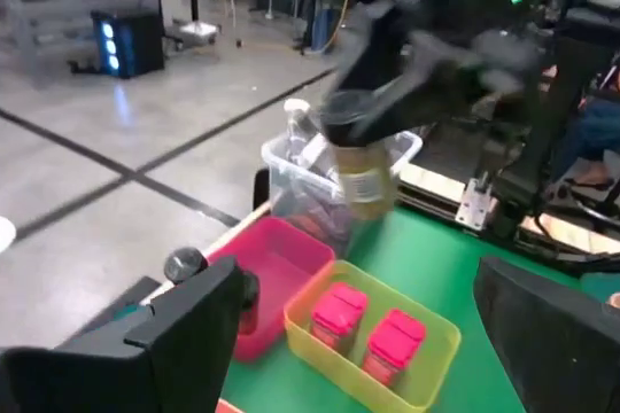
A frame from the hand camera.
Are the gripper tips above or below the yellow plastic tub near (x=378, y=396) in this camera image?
above
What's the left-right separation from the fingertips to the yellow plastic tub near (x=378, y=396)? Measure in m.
0.049 to the right
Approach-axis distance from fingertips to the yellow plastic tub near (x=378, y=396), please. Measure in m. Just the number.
0.215
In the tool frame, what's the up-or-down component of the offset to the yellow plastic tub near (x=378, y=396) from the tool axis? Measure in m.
0.275 down
